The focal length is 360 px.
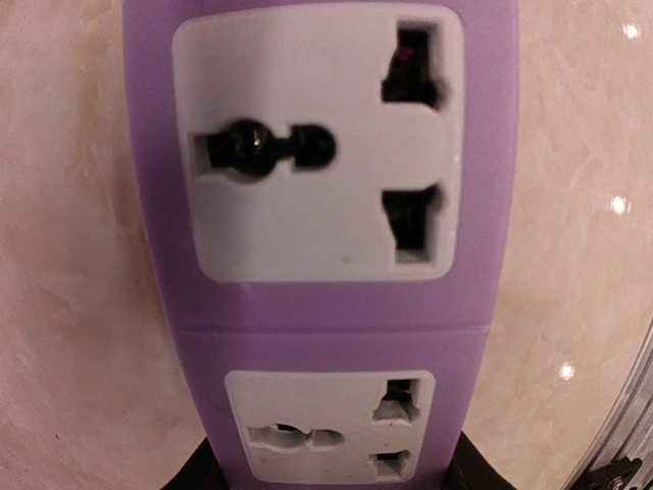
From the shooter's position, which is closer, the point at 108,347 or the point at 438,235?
the point at 438,235

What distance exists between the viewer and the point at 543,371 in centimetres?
12.3

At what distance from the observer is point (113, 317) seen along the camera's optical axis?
102mm

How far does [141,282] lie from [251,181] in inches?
2.87

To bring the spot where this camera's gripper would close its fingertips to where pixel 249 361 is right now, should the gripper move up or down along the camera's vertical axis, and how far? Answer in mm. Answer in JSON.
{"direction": "up", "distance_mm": 32}

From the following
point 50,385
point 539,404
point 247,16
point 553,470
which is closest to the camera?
point 247,16

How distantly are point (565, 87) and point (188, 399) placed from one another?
165 millimetres

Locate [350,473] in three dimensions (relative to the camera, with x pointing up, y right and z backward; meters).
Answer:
(-0.046, 0.005, -0.063)

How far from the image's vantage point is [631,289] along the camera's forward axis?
0.116m

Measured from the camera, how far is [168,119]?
0.142ft

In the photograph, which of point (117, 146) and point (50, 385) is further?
point (50, 385)

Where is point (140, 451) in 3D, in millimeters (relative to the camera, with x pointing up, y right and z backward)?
(-87, -79, -121)

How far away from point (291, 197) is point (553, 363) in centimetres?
13.5

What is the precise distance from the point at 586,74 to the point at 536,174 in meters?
0.042

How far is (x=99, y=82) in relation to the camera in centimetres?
8.1

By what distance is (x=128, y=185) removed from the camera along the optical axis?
90 mm

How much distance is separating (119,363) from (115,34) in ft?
0.348

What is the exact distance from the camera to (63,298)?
0.324 feet

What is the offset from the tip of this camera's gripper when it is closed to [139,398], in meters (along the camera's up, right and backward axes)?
(-0.005, -0.071, -0.018)

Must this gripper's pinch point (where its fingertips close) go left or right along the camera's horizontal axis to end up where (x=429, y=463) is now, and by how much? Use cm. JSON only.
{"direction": "right", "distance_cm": 2.0}

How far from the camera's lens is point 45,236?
0.302 ft

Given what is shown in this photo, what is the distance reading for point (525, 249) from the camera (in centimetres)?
10.6

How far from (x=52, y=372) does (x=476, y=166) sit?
0.509ft

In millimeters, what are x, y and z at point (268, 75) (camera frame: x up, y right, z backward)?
(21, -7, -41)

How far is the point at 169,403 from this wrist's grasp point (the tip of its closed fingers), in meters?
0.062

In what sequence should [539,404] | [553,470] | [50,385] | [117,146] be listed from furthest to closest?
[553,470], [539,404], [50,385], [117,146]
